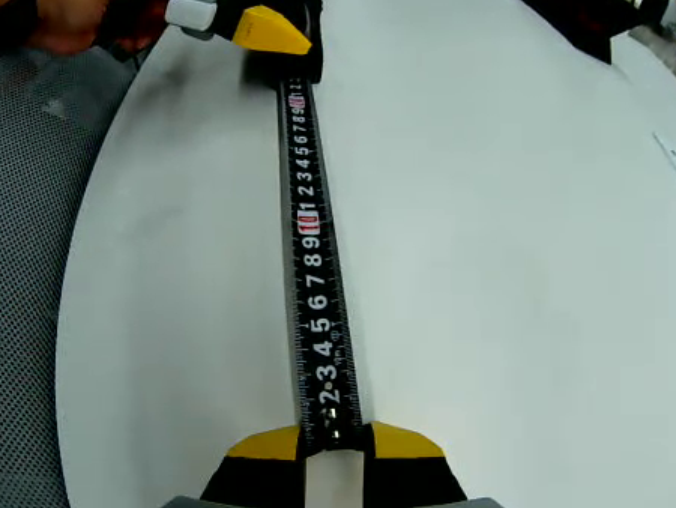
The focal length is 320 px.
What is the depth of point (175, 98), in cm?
22.1
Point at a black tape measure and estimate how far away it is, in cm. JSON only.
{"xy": [329, 415], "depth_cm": 10.6}
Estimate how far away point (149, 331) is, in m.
0.145
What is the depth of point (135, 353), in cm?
14.0
